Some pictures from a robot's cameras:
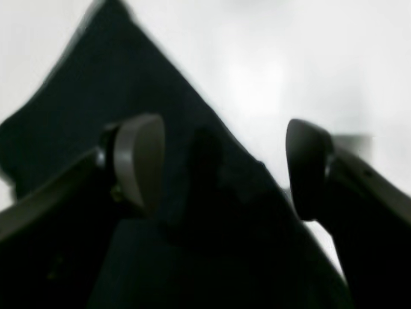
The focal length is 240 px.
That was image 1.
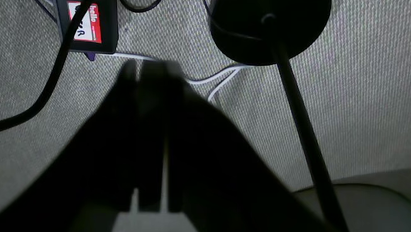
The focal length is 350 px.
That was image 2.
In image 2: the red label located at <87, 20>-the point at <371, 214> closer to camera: The red label located at <87, 20>.
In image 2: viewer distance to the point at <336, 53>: 75.6 centimeters.
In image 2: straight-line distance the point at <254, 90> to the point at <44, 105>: 49.2 centimeters.
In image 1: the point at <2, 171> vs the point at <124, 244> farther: The point at <2, 171>.
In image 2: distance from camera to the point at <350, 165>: 108.9 centimeters.
